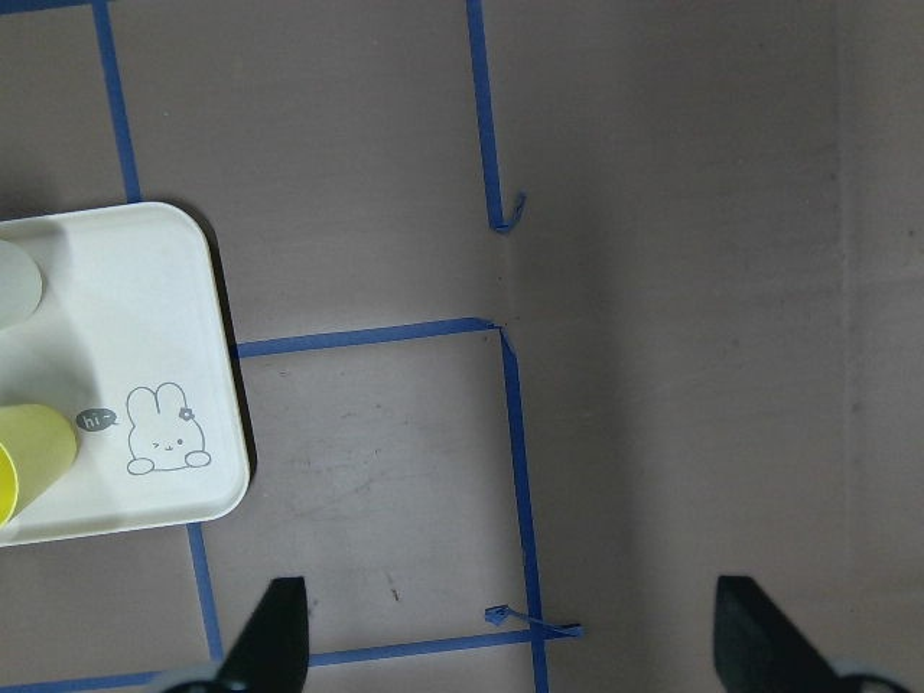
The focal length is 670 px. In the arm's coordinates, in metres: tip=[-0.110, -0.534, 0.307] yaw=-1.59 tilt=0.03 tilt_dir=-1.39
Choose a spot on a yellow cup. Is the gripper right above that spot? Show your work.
Yellow cup: at (36, 436)
Spot straight below the gripper: (474, 382)
Gap right in the image ≈ -0.283 m
Gap up in the image ≈ -0.020 m
Image right, in the arm's axes = (cos(yaw), sin(yaw)) = (cos(-1.59), sin(-1.59)) = (-0.019, -1.000)
Image up, in the arm's axes = (-sin(yaw), cos(yaw)) = (1.000, -0.019)
Move = gap right · image right + gap up · image up = -0.283 · (-0.019, -1.000) + (-0.020) · (1.000, -0.019) = (-0.015, 0.283) m
Target = tip + move = (-0.110, -0.534) + (-0.015, 0.283) = (-0.125, -0.251) m
Distance to move = √((-0.015)² + 0.283²) = 0.283 m
Lined up (within 0.02 m)? 0.283 ≥ 0.02, so no
